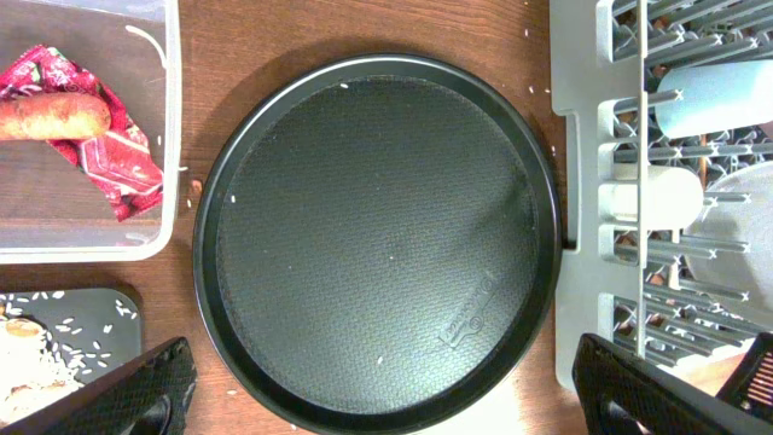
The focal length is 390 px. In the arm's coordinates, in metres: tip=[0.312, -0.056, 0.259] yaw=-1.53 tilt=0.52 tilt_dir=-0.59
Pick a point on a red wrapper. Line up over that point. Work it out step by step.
Red wrapper: at (111, 157)
Where the gripper would land: (289, 241)
Gap right in the image ≈ -0.132 m
Gap up in the image ≈ 0.066 m
Image right, in the arm's axes = (cos(yaw), sin(yaw)) = (cos(-1.53), sin(-1.53)) = (0.041, -0.999)
Image up, in the arm's axes = (-sin(yaw), cos(yaw)) = (0.999, 0.041)
Move = gap right × image right + gap up × image up = -0.132 × (0.041, -0.999) + 0.066 × (0.999, 0.041) = (0.061, 0.135) m
Goal = tip + move = (0.312, -0.056) + (0.061, 0.135) = (0.373, 0.079) m
Distance to move = √(0.061² + 0.135²) = 0.148 m
Lined up before moving (within 0.02 m)? 0.148 ≥ 0.02, so no
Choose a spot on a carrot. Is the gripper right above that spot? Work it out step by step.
Carrot: at (68, 115)
Where the gripper would land: (289, 241)
Gap right in the image ≈ -0.151 m
Gap up in the image ≈ 0.092 m
Image right, in the arm's axes = (cos(yaw), sin(yaw)) = (cos(-1.53), sin(-1.53)) = (0.041, -0.999)
Image up, in the arm's axes = (-sin(yaw), cos(yaw)) = (0.999, 0.041)
Move = gap right × image right + gap up × image up = -0.151 × (0.041, -0.999) + 0.092 × (0.999, 0.041) = (0.086, 0.155) m
Goal = tip + move = (0.312, -0.056) + (0.086, 0.155) = (0.398, 0.099) m
Distance to move = √(0.086² + 0.155²) = 0.177 m
Lined up (within 0.02 m)? 0.177 ≥ 0.02, so no
